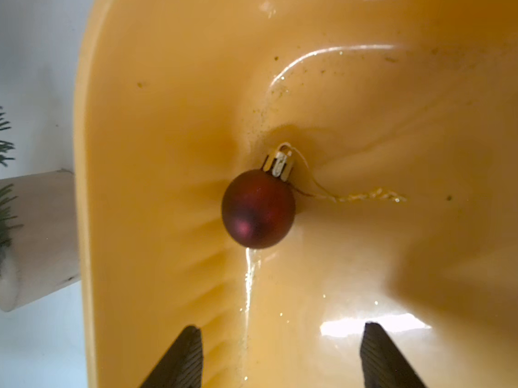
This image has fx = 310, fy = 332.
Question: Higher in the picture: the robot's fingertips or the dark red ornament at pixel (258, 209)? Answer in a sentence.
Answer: In the picture, the dark red ornament at pixel (258, 209) appears higher than the robot's fingertips.

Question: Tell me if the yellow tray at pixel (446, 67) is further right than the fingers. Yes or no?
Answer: Yes.

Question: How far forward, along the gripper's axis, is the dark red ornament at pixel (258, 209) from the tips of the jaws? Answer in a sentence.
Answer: Ignoring sideways offset, the dark red ornament at pixel (258, 209) is ahead of the fingertips along the gripper's axis by 2.8cm.

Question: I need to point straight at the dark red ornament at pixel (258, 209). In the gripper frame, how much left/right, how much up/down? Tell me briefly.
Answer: Shift 0.7cm left and 2.8cm up.

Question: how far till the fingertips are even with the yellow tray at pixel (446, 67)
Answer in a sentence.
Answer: In the pointing direction, the distance still to close between the jaws and the yellow tray at pixel (446, 67) is 3.2cm.

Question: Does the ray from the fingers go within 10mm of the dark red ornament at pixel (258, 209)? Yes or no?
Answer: No.

